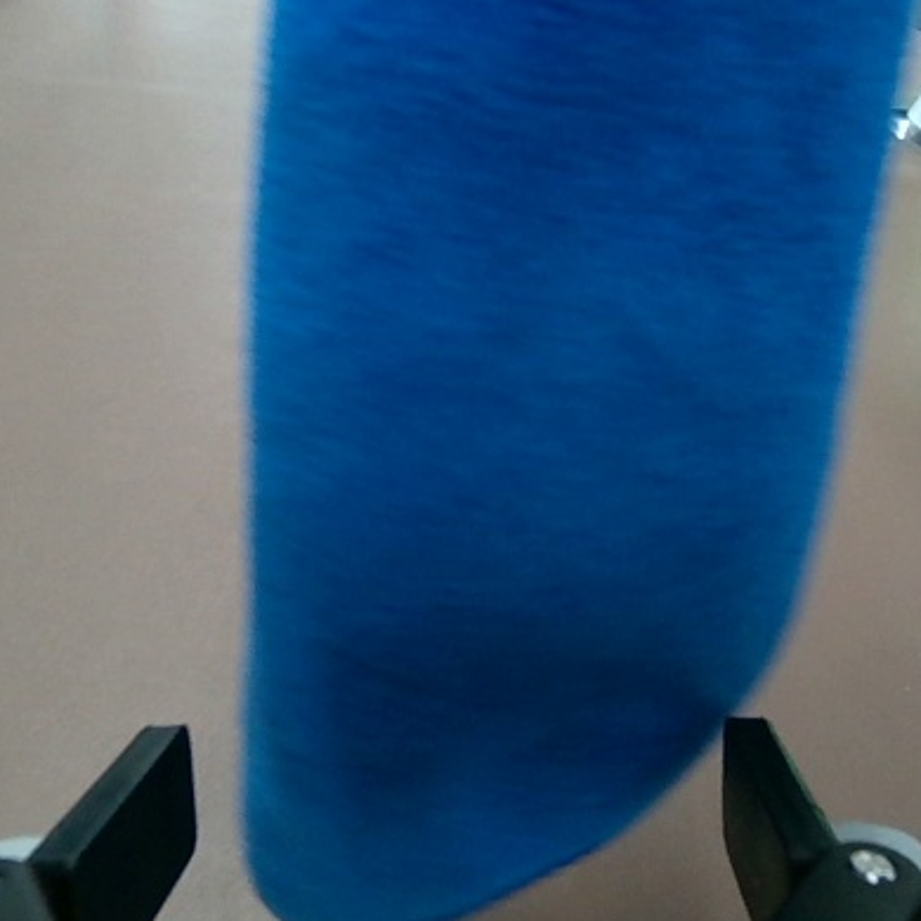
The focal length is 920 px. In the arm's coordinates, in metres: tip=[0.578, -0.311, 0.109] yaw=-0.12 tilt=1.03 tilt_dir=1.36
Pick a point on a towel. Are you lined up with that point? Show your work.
Towel: at (560, 362)
Spot straight below the gripper: (462, 741)
Offset right in the picture ≈ 0.006 m
Offset up in the picture ≈ 0.006 m
Picture right, in the arm's axes = (cos(yaw), sin(yaw)) = (cos(-0.12), sin(-0.12)) = (0.993, -0.120)
Picture up, in the arm's axes = (-sin(yaw), cos(yaw)) = (0.120, 0.993)
Move = offset right * picture right + offset up * picture up = 0.006 * (0.993, -0.120) + 0.006 * (0.120, 0.993) = (0.007, 0.005) m
Target = tip + move = (0.578, -0.311) + (0.007, 0.005) = (0.585, -0.306) m
Length of the move = sqrt(0.007^2 + 0.005^2) = 0.009 m
Lined up (within 0.02 m)? 0.009 < 0.02, so yes
